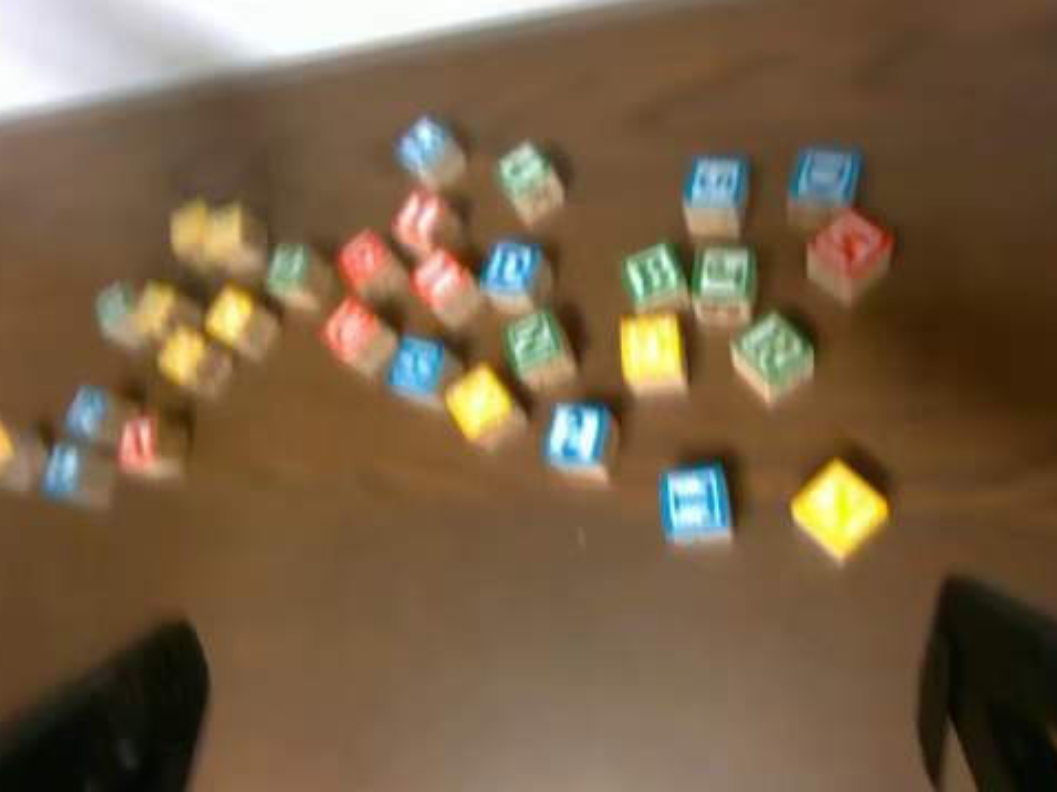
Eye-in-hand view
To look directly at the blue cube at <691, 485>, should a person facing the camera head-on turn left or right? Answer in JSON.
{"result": "left"}

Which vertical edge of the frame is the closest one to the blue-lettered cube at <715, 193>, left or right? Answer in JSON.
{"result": "right"}

